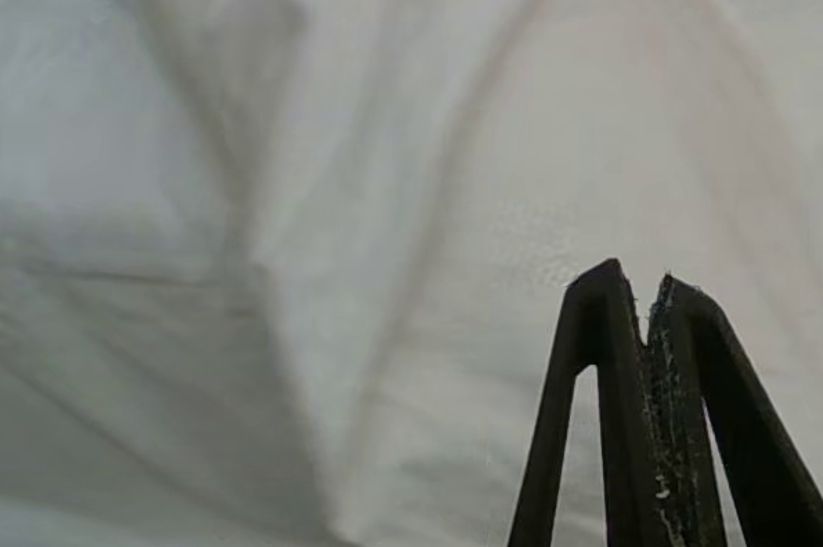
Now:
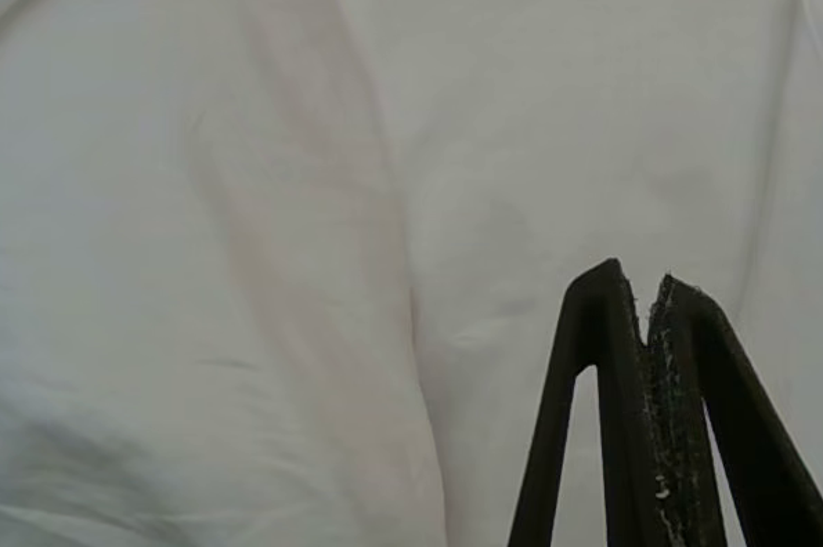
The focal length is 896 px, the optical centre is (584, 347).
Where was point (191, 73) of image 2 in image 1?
[664, 83]
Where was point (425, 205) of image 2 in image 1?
out of view
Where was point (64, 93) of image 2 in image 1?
[579, 102]
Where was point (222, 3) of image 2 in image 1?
[657, 13]
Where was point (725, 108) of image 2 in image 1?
out of view
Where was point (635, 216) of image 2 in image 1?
out of view
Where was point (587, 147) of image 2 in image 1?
out of view
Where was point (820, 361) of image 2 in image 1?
out of view
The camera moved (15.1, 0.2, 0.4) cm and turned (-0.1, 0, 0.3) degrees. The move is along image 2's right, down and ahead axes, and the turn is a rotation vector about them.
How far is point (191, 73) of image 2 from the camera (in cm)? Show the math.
Match in image 1: (664, 83)
Lens distortion: small
Corrected for the turn = (664, 83) rotated by (0.1, 0, -0.3) degrees = (663, 81)
Parallax in x = 663 - 191 = 472 px
Pixels from centre = 663 - 584 = 79 px
Depth = (focal length * move right - pixels from centre * move ahead) / parallax = (896 * 15.1 - 79 * 0.4) / 472 = (13529.6 - 31.6) / 472 = 13498 / 472 = 28.6 cm
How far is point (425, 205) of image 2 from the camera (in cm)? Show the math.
Match in image 1: out of view, so can't triangulate
Depth by eye ~ 32.7 cm
